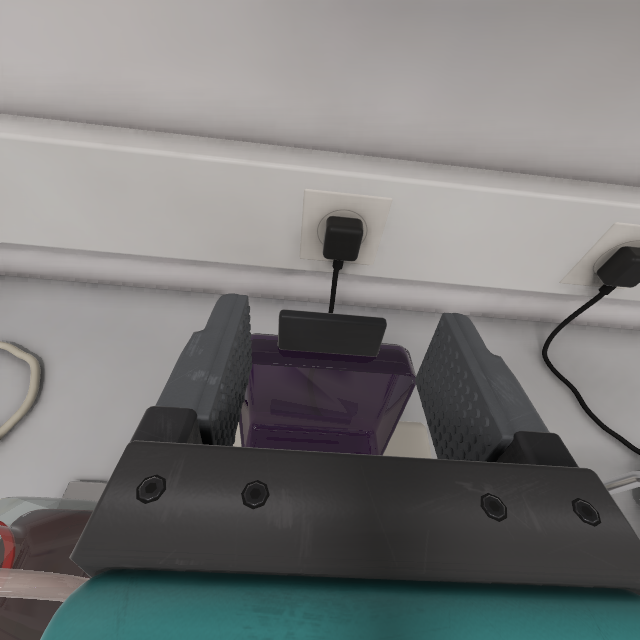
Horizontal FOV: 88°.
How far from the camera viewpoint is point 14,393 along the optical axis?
344mm

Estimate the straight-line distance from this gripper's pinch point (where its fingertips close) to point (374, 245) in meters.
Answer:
0.234

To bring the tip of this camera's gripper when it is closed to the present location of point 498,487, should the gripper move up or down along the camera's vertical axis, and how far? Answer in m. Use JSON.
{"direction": "down", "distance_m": 0.024}

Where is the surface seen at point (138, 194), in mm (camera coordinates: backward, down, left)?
(-305, -117, 169)

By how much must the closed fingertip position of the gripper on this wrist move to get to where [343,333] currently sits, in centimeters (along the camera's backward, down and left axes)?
(-2.1, -0.2, -0.3)

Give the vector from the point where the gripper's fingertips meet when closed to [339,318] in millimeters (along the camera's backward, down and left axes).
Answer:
(-18, -9, -1)

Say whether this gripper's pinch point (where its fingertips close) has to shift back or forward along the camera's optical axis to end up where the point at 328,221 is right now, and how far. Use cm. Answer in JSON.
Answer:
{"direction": "forward", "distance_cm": 17.7}

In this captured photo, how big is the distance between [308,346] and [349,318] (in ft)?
0.082

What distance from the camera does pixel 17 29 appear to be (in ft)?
0.808

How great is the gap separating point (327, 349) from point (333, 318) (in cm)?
1.9

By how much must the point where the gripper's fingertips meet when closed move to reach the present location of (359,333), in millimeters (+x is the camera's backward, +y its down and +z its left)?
(-21, -2, -10)

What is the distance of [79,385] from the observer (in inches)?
14.05

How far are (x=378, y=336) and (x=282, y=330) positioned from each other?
0.045 meters

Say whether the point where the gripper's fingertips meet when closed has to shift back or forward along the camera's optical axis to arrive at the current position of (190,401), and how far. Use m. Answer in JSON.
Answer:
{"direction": "back", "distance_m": 0.053}

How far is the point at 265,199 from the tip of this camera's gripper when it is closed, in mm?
221

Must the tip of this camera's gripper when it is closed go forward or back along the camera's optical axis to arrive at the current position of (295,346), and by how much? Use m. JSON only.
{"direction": "forward", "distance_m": 0.027}

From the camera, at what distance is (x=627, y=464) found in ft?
1.192

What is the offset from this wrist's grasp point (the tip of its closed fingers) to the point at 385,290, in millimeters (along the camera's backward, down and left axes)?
(-321, -49, -82)

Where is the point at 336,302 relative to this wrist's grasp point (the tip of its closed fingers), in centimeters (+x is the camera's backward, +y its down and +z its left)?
(-34.2, -3.4, -1.6)

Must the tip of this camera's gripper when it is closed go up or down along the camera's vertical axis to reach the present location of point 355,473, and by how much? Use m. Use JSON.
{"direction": "down", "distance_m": 0.021}
